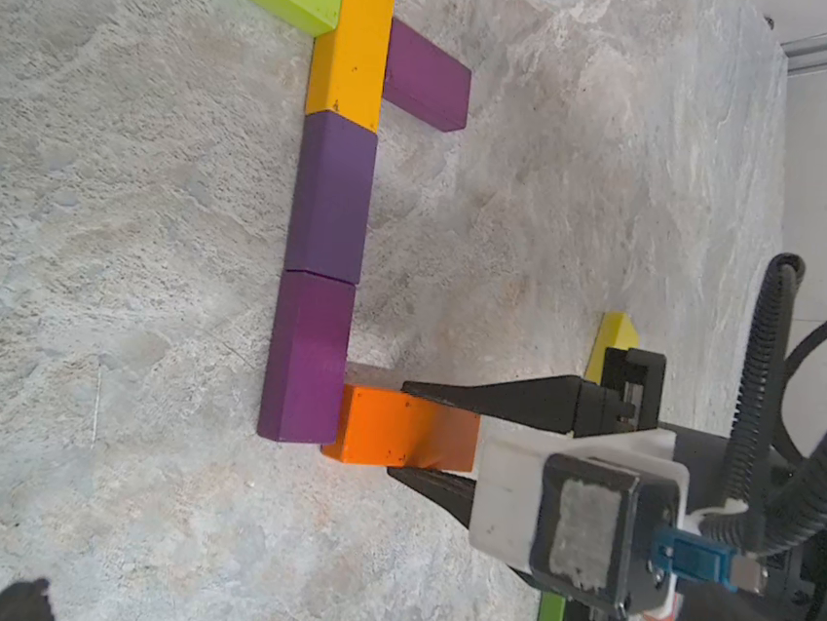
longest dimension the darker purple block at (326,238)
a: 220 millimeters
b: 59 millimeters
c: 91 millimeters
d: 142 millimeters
b
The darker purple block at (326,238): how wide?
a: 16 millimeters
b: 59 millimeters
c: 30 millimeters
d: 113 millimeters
c
